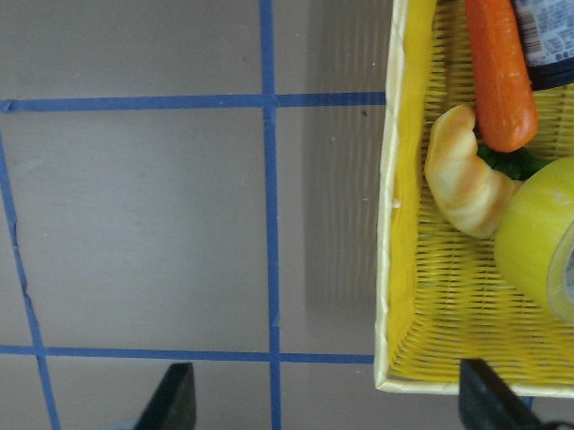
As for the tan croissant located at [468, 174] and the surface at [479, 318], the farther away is the surface at [479, 318].
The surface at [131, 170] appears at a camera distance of 0.377m.
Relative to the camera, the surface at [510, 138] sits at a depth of 0.307m.
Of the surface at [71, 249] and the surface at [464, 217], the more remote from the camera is the surface at [71, 249].
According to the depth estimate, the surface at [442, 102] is 0.336m from the camera.
